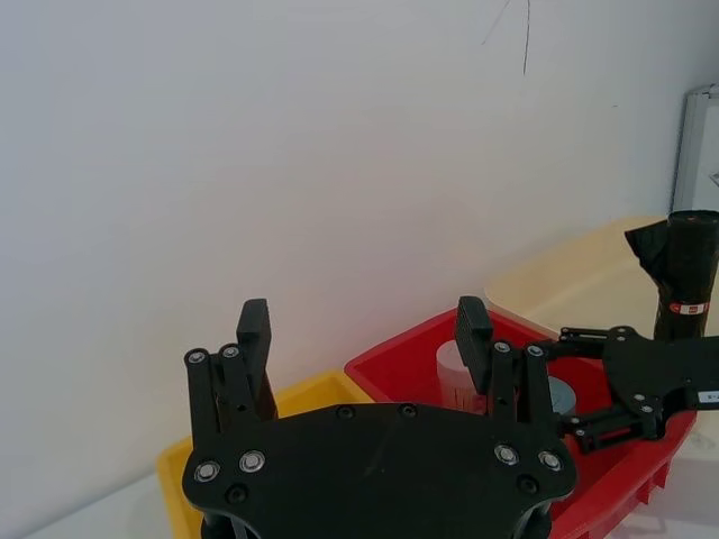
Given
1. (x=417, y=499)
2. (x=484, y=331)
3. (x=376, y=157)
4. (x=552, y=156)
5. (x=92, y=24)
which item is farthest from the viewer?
(x=552, y=156)

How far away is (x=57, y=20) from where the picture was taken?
31.1 centimetres

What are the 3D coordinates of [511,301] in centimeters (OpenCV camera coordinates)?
(20.3, 4.0, 58.3)

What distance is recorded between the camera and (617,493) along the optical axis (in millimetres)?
294

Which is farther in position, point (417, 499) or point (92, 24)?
point (92, 24)

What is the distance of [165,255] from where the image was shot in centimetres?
38.5

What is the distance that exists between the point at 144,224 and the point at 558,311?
54.4cm

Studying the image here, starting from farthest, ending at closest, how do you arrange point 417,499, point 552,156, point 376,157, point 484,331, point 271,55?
1. point 552,156
2. point 376,157
3. point 271,55
4. point 484,331
5. point 417,499

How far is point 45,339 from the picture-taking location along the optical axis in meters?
0.357

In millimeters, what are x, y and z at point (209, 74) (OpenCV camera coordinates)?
(-124, -164, 367)

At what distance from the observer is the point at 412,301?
55.5 cm

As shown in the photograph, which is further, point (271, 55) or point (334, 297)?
point (334, 297)

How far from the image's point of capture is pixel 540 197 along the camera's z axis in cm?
62.9

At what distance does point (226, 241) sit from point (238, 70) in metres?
0.151

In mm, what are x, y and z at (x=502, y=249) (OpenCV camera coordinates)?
(203, -30, 621)

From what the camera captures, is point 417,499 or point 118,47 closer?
point 417,499

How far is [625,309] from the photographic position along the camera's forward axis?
614mm

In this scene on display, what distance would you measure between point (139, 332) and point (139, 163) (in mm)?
149

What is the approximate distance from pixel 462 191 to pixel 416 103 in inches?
5.03

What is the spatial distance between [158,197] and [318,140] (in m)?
0.157

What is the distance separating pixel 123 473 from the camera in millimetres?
430

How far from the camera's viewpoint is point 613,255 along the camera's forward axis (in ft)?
2.280

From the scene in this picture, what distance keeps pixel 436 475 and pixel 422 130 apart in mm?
448
